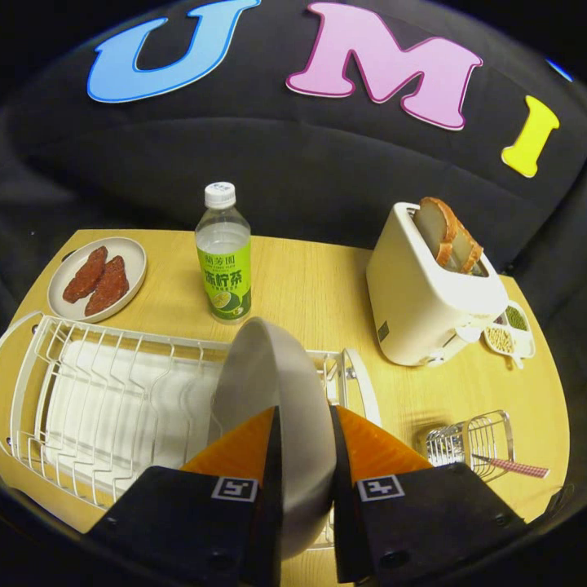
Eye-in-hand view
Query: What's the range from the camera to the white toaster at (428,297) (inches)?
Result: 9.9 in
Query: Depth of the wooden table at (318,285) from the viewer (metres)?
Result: 0.420 m
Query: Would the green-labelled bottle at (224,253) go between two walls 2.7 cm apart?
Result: no
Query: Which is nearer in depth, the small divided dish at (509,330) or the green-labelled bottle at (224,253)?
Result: the green-labelled bottle
